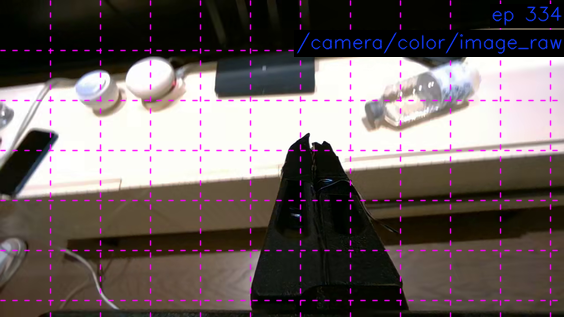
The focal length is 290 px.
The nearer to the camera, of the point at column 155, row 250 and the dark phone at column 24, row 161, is the dark phone at column 24, row 161.
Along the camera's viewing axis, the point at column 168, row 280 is 869 mm out.
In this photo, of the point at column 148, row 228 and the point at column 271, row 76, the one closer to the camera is the point at column 271, row 76.
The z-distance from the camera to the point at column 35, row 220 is 691 mm.
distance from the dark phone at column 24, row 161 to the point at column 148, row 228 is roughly 311 mm
